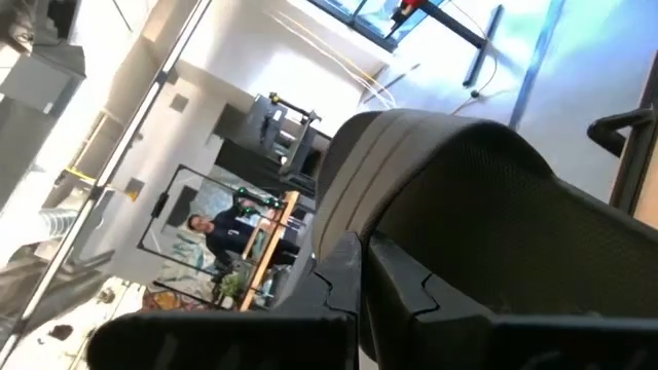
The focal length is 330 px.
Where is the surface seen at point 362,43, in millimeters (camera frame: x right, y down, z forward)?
(454, -2152, 4924)

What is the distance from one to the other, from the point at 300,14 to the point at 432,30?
74.37 inches

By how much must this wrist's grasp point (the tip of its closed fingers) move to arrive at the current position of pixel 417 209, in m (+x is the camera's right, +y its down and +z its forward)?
(0.024, -0.011, 0.023)

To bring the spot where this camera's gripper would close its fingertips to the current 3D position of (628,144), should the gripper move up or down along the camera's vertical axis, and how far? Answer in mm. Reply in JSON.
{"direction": "up", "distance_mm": 79}

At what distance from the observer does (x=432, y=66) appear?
3627 mm

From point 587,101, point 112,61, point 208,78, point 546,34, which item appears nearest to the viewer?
point 587,101

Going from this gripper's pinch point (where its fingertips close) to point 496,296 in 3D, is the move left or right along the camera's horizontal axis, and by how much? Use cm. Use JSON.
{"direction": "right", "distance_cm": 5.1}

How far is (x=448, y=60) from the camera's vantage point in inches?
130.90

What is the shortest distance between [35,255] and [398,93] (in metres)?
4.585

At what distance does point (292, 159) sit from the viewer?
3.374 metres

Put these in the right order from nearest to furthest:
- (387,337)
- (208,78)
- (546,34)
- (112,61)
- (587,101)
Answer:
1. (387,337)
2. (587,101)
3. (546,34)
4. (112,61)
5. (208,78)

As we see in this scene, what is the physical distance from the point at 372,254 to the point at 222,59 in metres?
5.009

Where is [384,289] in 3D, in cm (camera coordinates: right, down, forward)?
(1.2, 2.4, 7.8)

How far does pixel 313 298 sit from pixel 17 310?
183.12 inches

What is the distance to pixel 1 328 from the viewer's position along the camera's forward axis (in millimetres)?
3132

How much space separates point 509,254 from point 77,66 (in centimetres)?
332.4

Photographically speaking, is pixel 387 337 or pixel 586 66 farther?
pixel 586 66

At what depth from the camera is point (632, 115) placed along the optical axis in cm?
44.6

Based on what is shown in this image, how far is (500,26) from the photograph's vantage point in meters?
2.732

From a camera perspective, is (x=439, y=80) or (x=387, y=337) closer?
(x=387, y=337)

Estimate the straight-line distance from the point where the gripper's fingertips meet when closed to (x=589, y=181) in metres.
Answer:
1.764

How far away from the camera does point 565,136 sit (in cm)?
168.3

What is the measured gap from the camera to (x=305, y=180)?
138.89 inches

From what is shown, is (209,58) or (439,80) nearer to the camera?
(439,80)

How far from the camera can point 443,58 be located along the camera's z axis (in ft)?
11.286

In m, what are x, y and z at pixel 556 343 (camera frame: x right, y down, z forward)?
(0.023, 0.016, 0.034)

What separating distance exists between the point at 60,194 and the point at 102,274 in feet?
3.524
